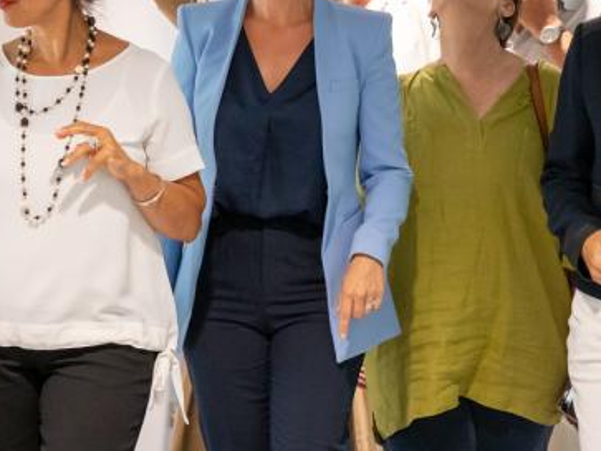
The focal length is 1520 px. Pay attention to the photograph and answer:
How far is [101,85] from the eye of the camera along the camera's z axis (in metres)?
2.72

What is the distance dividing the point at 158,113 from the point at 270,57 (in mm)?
415

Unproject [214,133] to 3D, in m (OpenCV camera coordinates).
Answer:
(-0.17, -0.18, 3.01)

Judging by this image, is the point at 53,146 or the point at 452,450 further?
the point at 452,450

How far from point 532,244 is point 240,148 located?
662 mm

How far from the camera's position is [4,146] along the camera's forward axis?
2676 millimetres

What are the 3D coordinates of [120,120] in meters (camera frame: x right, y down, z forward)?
(-0.32, -0.19, 2.71)

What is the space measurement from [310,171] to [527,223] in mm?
497

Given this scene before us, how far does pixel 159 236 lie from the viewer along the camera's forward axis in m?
3.05

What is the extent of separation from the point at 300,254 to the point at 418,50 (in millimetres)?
1839

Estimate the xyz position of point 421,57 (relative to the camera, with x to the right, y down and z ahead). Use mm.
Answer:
(370, -514, 4641)

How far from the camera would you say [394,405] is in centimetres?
319

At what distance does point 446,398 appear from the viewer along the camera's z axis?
123 inches

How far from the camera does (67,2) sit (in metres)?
2.74

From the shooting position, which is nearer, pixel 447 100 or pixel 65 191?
pixel 65 191

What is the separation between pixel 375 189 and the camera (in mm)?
2963

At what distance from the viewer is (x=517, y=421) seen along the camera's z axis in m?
3.20

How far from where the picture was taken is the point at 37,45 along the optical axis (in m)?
2.78

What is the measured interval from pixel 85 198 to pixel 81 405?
358 mm

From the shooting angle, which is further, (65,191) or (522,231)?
(522,231)

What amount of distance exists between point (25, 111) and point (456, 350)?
40.5 inches
